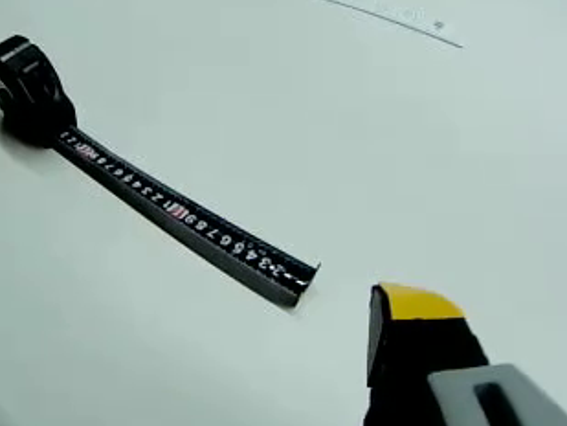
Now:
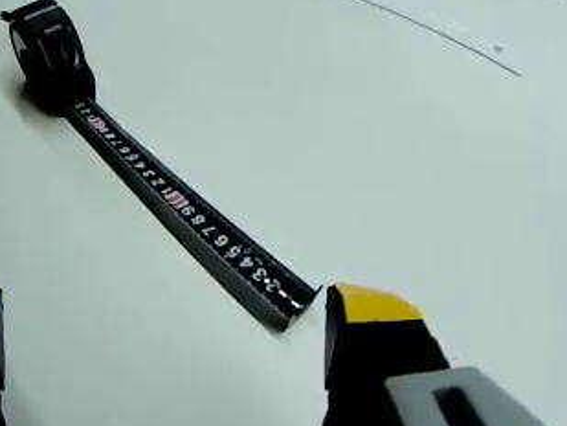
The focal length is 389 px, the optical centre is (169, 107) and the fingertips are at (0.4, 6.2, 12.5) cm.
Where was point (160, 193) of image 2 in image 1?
[162, 207]
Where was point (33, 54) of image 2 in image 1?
[15, 93]
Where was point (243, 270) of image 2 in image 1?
[250, 262]
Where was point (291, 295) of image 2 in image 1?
[296, 275]
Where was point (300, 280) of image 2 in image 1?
[300, 261]
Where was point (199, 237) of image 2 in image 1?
[206, 241]
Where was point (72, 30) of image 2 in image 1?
[48, 65]
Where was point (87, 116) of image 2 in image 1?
[74, 144]
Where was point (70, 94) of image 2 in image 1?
[54, 126]
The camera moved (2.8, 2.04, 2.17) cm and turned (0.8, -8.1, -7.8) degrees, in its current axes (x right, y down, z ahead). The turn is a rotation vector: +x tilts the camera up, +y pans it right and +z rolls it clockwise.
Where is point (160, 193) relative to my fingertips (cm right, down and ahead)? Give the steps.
In image 1: (162, 207)
Lens distortion: small
Without the rotation = (162, 207) rotated by (-0.8, 8.1, 7.8) degrees = (203, 215)
Parallax in x = 203 − 160 = 43 px
Pixels from centre = 203 − 169 = 34 px
Depth = (focal length × move right − pixels from centre × move ahead) ÷ parallax = (389 × 2.8 − 34 × 2.17) ÷ 43 = (1089.2 − 73.78) ÷ 43 = 1015.42 ÷ 43 = 23.6 cm
Right of the camera = (x − centre x) × depth ÷ focal length = (160 − 169) × 23.6 ÷ 389 = -0.5 cm
Down from the camera = (y − centre y) × depth ÷ focal length = (193 − 107) × 23.6 ÷ 389 = 5.2 cm
From the fingertips = (right, down, depth) − fingertips = (-0.5, 5.2, 23.6) − (0.4, 6.2, 12.5) = (-0.9, -1.0, 11.1) cm
Is that point where the fingertips would close? no
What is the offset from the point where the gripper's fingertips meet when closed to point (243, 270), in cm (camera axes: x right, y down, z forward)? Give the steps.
In image 1: (250, 262)
Lens distortion: noticeable, but triangulation still works here
Without the rotation = (250, 262) rotated by (-0.8, 8.1, 7.8) degrees = (286, 288)
Parallax in x = 286 − 243 = 43 px
Pixels from centre = 286 − 169 = 117 px
Depth = (focal length × move right − pixels from centre × move ahead) ÷ parallax = (389 × 2.8 − 117 × 2.17) ÷ 43 = (1089.2 − 253.89) ÷ 43 = 835.31 ÷ 43 = 19.4 cm
Right of the camera ≈ 4.0 cm
Down from the camera ≈ 8.8 cm
From the fingertips = (right, down, depth) − fingertips = (4.0, 8.8, 19.4) − (0.4, 6.2, 12.5) = (3.6, 2.6, 6.9) cm
Is that point where the fingertips would close? no
